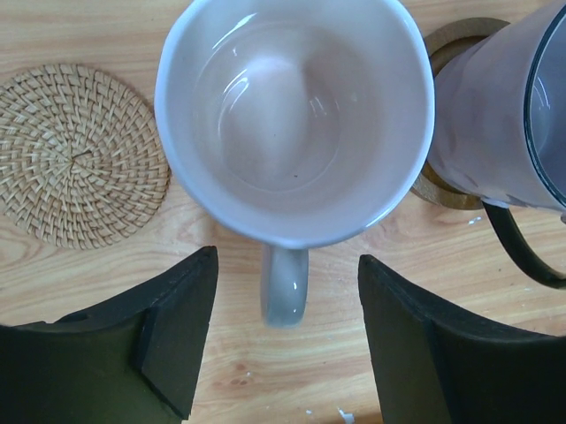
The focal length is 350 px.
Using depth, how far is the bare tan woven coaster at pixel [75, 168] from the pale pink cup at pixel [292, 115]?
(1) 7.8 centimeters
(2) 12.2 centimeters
(2) 12.2 centimeters
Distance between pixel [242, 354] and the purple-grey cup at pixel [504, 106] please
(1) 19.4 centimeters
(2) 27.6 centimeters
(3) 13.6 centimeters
(1) 19.4 centimeters
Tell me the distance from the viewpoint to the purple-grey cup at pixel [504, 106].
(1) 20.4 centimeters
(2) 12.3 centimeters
(2) 12.3 centimeters
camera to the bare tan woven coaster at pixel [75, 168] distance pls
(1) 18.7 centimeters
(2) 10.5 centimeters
(1) 18.7 centimeters
